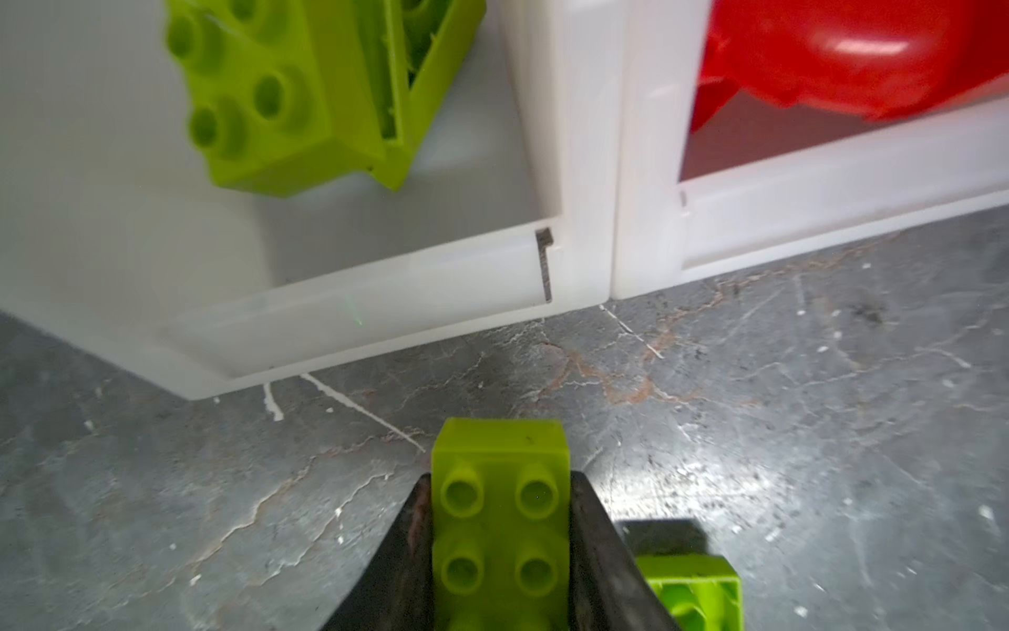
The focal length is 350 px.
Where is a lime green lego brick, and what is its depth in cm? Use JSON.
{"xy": [499, 463], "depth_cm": 7.8}
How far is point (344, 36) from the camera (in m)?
0.073
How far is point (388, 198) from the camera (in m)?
0.124
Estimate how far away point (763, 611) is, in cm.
12.0
